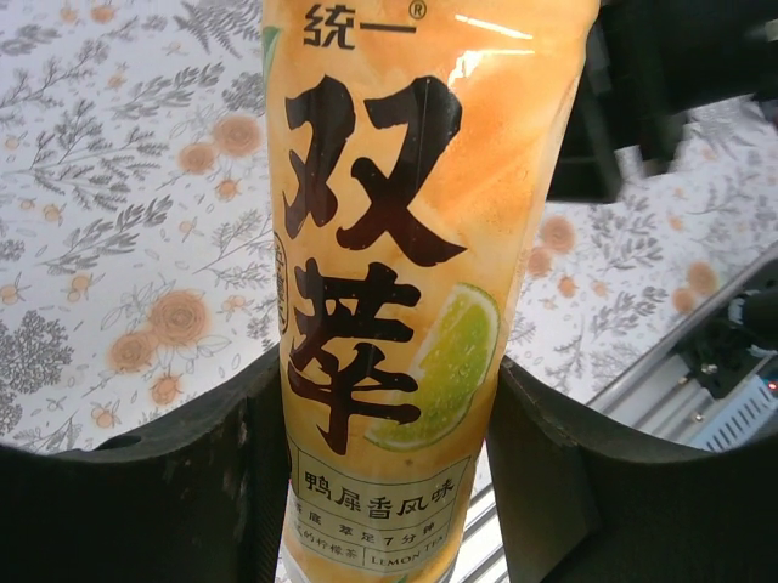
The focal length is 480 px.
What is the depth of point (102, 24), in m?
0.423
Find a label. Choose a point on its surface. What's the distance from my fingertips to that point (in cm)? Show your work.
Where the fingertips would meet: at (388, 352), depth ≈ 14.9 cm
Label: at (377, 527), depth ≈ 11.2 cm
Forward = object depth - fingertip depth = 11.2 - 14.9 = -3.7 cm
Right of the fingertips ≈ -0.3 cm
Down from the fingertips ≈ 3.7 cm
Distance = sqrt(forward^2 + right^2 + down^2) = sqrt((-3.7)^2 + (-0.3)^2 + 3.7^2) = 5.2 cm
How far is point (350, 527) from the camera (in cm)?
11.3
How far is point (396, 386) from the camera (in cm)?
9.5
